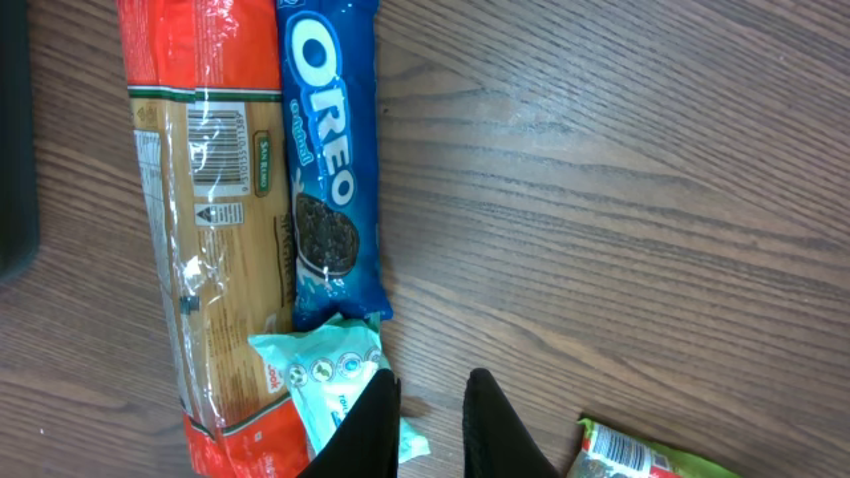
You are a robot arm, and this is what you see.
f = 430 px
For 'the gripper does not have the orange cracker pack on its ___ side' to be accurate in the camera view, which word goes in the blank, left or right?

Right

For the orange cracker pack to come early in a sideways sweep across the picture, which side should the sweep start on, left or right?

Left

